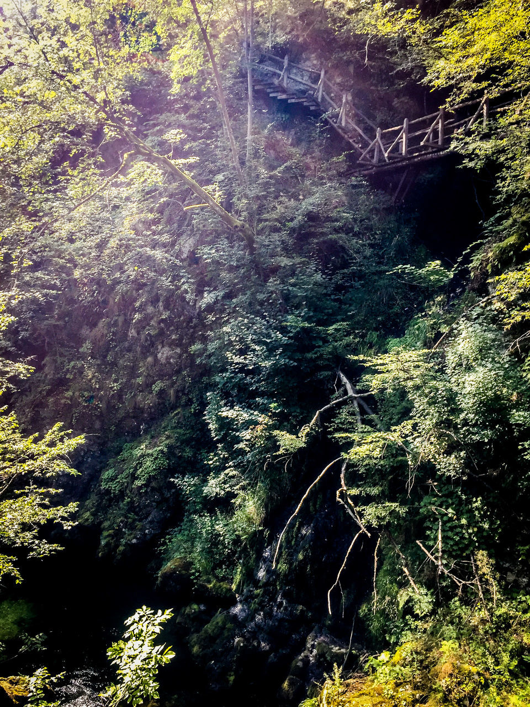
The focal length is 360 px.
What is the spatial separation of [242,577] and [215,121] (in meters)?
15.4

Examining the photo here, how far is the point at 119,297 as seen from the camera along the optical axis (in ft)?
45.1

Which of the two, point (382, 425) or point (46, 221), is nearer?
point (382, 425)

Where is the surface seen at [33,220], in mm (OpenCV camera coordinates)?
(-7979, -4594, 12500)

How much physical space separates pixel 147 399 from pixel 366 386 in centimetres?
767

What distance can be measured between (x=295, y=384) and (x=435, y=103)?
10809mm

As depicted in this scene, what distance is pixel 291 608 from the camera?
20.5 feet

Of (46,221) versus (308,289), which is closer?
(308,289)

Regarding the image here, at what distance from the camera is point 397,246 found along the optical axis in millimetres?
10156

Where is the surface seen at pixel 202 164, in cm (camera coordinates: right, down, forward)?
(-228, -685, 1318)

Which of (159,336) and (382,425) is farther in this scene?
(159,336)

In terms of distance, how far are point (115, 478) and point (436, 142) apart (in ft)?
42.8

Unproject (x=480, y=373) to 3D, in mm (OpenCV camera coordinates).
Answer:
(2848, 260, 4805)

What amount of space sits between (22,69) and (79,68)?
5.18 feet

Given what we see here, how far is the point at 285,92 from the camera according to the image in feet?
44.8

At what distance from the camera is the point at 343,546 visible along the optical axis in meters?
6.31

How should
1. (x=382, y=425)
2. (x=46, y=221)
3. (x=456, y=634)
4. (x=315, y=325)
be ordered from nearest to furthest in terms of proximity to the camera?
(x=456, y=634) < (x=382, y=425) < (x=315, y=325) < (x=46, y=221)

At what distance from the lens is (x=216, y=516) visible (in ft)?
28.3

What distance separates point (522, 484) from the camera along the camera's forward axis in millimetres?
4484

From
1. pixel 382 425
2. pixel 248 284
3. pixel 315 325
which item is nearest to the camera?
pixel 382 425

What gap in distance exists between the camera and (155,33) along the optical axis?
14.5 m

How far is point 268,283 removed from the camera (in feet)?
30.9

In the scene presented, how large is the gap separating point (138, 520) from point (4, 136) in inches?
381
